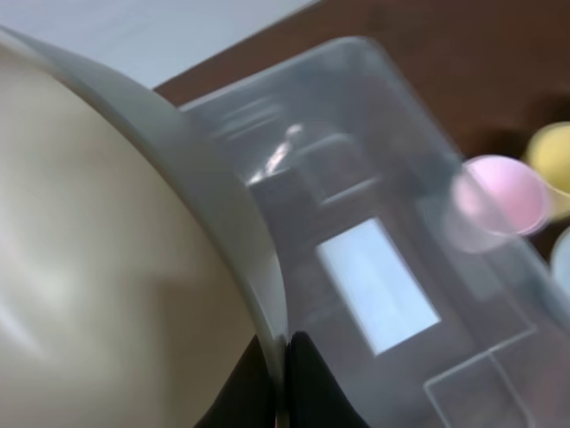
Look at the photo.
For the point at 234,407 versus the point at 11,201, the deeper object is the point at 11,201.
Looking at the point at 287,127 and the point at 172,277, what sits nearer the lens is the point at 172,277.
The point at 287,127 lies at a distance from the point at 172,277 of about 29.2 centimetres.
Along the camera's viewing axis, the point at 118,360 is 14.5 centimetres out.
The point at 380,266 appears at a camera distance of 39.7 centimetres.
The scene depth at the point at 168,337 is 14.0 centimetres.
The point at 168,337 lies at a distance from the point at 118,360 of about 2.4 centimetres.
As the crow flies, the point at 234,407 to the point at 11,201 is 12.1 centimetres.
